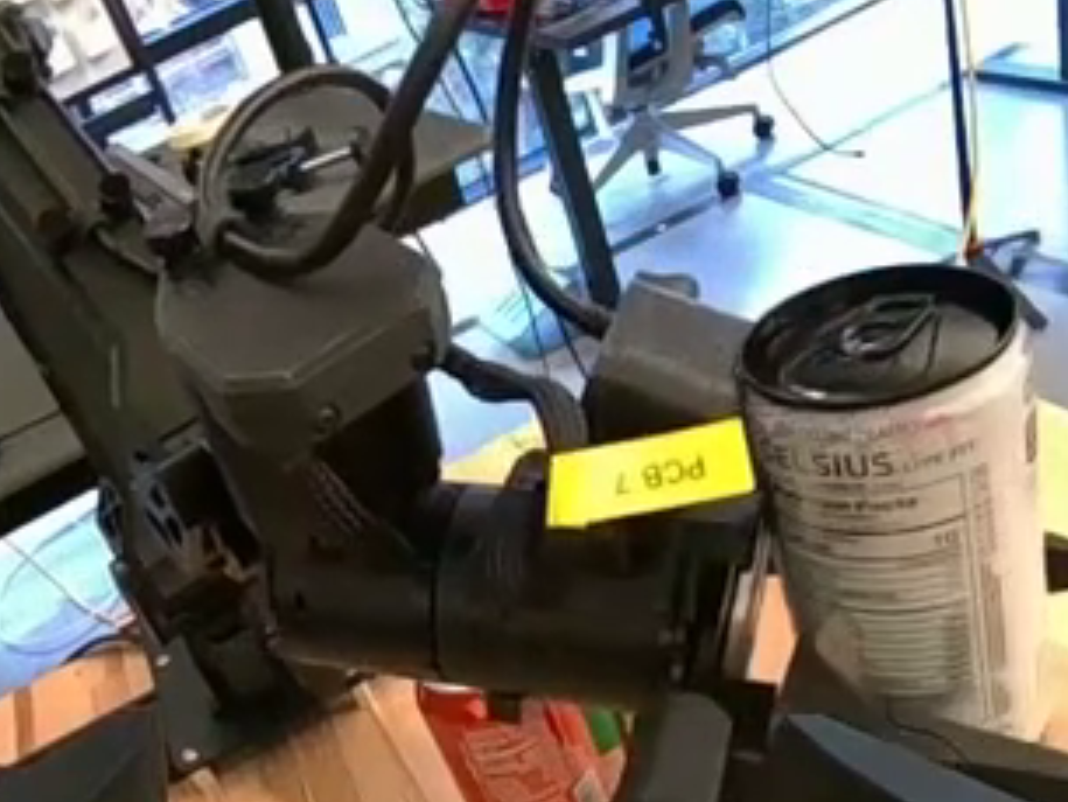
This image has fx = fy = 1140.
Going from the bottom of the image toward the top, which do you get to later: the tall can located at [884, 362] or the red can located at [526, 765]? the tall can
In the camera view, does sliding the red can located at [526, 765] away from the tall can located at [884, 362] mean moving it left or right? left
